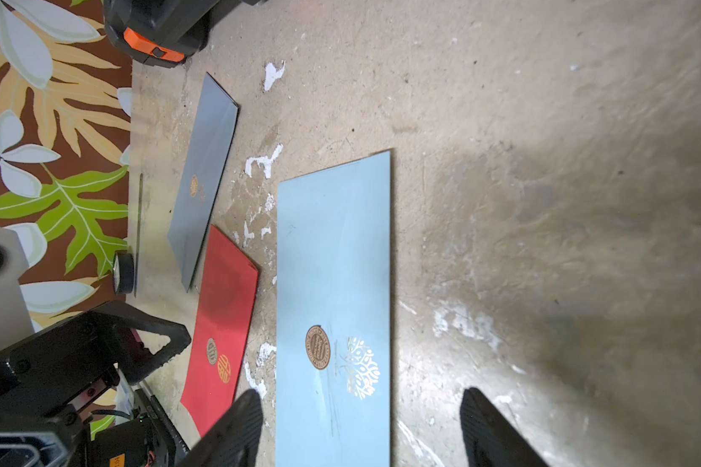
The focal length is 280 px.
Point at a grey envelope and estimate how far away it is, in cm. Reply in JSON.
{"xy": [215, 118], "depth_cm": 30.2}
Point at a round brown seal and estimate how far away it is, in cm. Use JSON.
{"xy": [316, 342], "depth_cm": 19.2}
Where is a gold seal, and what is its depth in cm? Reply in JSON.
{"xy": [224, 367], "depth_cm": 28.1}
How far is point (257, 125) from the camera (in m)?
0.25
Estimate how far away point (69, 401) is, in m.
0.20
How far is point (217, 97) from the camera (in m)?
0.30
